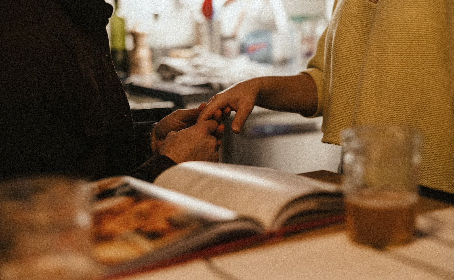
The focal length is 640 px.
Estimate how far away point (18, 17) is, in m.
1.136
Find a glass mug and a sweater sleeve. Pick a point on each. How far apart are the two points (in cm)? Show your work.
Glass mug: at (380, 183), depth ≈ 75.0 cm
Sweater sleeve: at (318, 72), depth ≈ 132.4 cm
Offset in the image plane ≈ 19.0 cm
Depth offset = 132.4 - 75.0 = 57.4 cm
Straight-line distance = √(offset in the image plane² + depth offset²) = √(19.0² + 57.4²) = 60.5 cm
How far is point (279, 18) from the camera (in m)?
2.724
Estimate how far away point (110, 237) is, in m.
0.723
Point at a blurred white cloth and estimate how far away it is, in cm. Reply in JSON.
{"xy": [213, 69], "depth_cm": 212.4}
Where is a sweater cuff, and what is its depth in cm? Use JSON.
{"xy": [319, 88], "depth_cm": 130.7}
